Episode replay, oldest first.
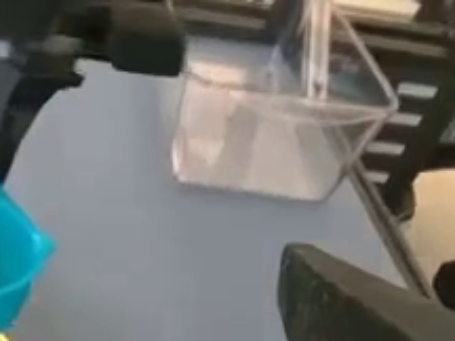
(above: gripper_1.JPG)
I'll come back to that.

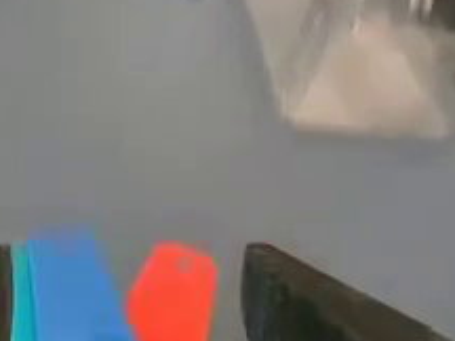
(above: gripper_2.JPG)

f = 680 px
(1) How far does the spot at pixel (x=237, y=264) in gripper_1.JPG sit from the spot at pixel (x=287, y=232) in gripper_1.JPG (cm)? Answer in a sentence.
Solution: Between the spot at pixel (x=287, y=232) in gripper_1.JPG and the spot at pixel (x=237, y=264) in gripper_1.JPG, the distance is 6.0 cm.
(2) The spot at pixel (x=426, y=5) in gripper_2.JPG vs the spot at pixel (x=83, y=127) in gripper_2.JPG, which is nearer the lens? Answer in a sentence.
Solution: The nearer to the camera, of the spot at pixel (x=426, y=5) in gripper_2.JPG and the spot at pixel (x=83, y=127) in gripper_2.JPG, is the spot at pixel (x=83, y=127) in gripper_2.JPG.
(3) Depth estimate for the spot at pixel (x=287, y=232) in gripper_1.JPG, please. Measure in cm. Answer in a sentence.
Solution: Seen from the camera, the spot at pixel (x=287, y=232) in gripper_1.JPG lies at a depth of 52.3 cm.
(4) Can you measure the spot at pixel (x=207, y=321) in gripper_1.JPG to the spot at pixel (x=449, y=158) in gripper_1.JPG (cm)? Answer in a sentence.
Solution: The direct distance between the spot at pixel (x=207, y=321) in gripper_1.JPG and the spot at pixel (x=449, y=158) in gripper_1.JPG works out to 64.8 cm.
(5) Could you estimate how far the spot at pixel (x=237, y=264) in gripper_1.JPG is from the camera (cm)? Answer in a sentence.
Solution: Looking through the camera, the spot at pixel (x=237, y=264) in gripper_1.JPG is about 47.9 cm away.
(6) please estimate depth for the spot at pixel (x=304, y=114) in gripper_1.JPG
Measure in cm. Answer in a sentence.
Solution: The spot at pixel (x=304, y=114) in gripper_1.JPG lies at roughly 49.4 cm from the camera.
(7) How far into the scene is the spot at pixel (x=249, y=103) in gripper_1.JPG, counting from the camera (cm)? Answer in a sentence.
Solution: Along the camera's viewing axis, the spot at pixel (x=249, y=103) in gripper_1.JPG is 48.1 cm out.
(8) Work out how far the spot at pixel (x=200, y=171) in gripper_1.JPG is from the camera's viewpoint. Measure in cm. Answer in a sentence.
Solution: The depth of the spot at pixel (x=200, y=171) in gripper_1.JPG is 52.4 cm.
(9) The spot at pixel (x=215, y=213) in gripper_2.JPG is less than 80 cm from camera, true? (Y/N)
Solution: Y
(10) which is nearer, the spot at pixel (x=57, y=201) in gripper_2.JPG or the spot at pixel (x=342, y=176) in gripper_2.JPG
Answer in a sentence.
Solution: Out of the spot at pixel (x=57, y=201) in gripper_2.JPG and the spot at pixel (x=342, y=176) in gripper_2.JPG, closest to the camera is the spot at pixel (x=57, y=201) in gripper_2.JPG.
